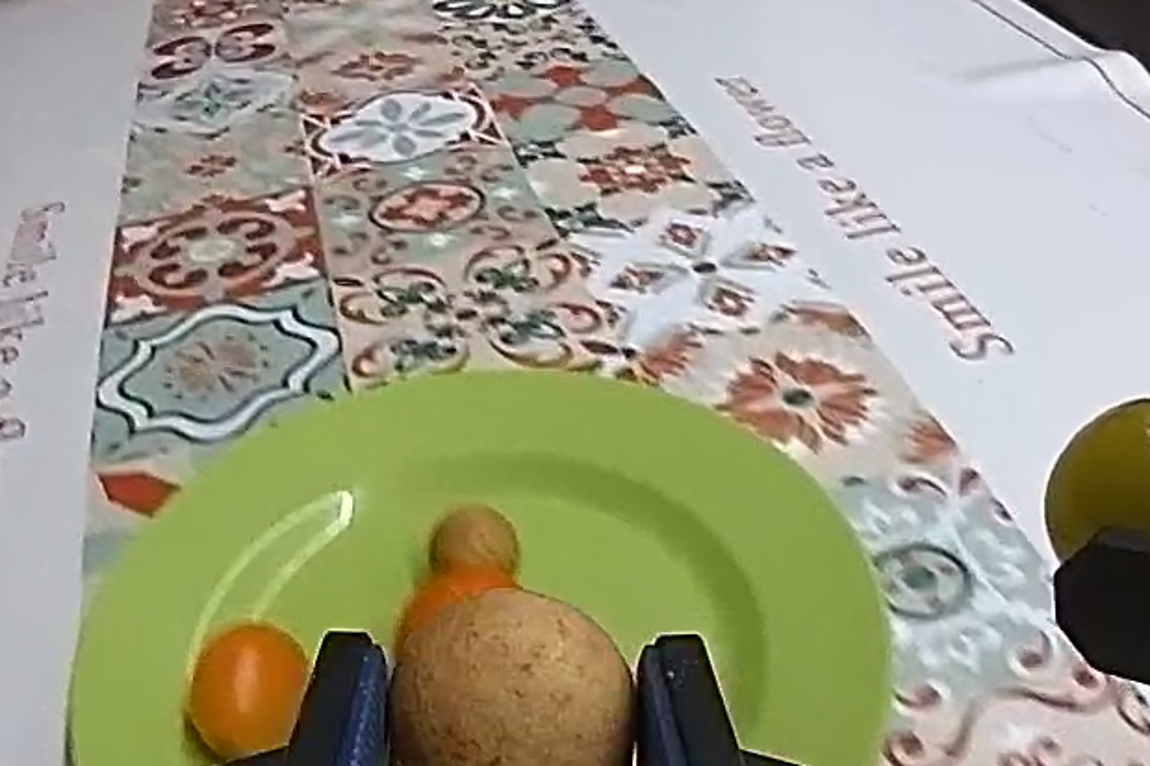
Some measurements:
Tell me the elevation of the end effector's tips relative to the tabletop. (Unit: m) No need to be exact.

Around 0.14 m.

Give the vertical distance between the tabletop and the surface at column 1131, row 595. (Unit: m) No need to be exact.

Around 0.16 m.

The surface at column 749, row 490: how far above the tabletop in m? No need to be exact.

Around 0.02 m.

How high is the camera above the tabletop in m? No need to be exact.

Around 0.25 m.

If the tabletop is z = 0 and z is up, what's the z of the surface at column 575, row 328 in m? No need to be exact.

Around 0.00 m.

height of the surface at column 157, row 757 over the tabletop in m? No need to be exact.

Around 0.02 m.

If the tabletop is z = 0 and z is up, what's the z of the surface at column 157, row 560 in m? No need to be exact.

Around 0.02 m.

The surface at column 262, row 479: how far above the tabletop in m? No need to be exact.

Around 0.02 m.

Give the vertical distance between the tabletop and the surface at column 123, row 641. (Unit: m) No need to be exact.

Around 0.02 m.

